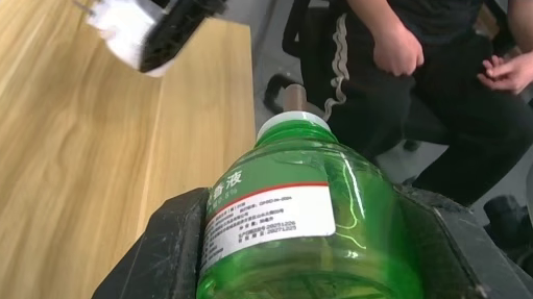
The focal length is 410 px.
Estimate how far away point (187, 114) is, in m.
0.432
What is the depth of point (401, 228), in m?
0.077
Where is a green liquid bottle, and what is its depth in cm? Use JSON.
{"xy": [309, 264], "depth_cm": 6.6}
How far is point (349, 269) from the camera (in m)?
0.066
